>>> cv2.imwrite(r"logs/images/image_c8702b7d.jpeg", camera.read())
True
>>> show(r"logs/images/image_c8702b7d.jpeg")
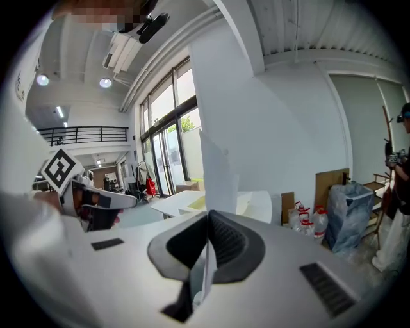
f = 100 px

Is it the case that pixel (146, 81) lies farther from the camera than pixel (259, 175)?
yes
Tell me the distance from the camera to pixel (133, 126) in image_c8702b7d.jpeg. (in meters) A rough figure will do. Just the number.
4.0
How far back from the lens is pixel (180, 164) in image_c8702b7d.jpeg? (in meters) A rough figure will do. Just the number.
2.7
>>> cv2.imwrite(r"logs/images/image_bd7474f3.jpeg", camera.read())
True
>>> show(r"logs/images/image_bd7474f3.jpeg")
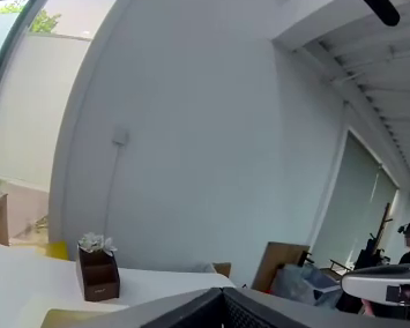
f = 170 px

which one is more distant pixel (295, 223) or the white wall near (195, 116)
pixel (295, 223)
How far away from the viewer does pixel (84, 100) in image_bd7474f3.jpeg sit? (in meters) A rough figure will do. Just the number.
0.9
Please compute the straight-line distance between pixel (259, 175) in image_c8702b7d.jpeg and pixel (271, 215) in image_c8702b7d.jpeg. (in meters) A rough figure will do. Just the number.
1.0
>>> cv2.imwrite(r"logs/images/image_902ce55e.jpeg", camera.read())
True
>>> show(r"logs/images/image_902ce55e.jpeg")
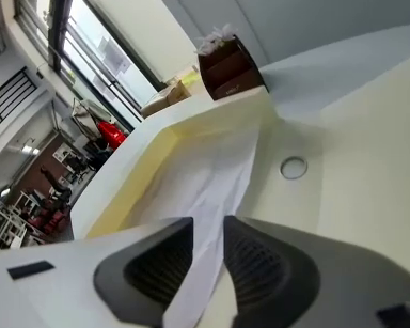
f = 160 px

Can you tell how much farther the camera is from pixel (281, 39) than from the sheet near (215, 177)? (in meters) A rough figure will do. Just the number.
0.4
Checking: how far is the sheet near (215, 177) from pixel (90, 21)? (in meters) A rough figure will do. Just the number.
2.5
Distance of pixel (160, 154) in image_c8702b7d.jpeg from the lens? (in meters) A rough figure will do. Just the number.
3.3
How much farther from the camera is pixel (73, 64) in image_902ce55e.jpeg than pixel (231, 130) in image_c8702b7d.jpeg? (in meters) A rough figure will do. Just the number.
0.6
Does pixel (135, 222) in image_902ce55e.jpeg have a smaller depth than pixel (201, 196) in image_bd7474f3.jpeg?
yes
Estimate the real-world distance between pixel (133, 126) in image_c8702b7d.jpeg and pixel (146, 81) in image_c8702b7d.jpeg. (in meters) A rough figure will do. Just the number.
2.2
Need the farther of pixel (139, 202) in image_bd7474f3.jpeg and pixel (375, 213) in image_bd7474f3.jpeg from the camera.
pixel (375, 213) in image_bd7474f3.jpeg
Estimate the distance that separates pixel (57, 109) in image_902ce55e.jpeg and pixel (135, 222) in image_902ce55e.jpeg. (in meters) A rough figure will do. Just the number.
5.7
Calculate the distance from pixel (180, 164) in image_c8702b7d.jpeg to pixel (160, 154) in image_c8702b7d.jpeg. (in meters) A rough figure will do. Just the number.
1.2
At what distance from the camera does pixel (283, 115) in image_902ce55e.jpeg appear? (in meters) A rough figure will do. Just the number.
0.2
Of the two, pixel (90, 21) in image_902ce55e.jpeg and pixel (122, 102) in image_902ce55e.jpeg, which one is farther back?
pixel (122, 102) in image_902ce55e.jpeg
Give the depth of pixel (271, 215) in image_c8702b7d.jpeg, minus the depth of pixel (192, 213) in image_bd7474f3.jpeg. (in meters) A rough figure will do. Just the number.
-0.7
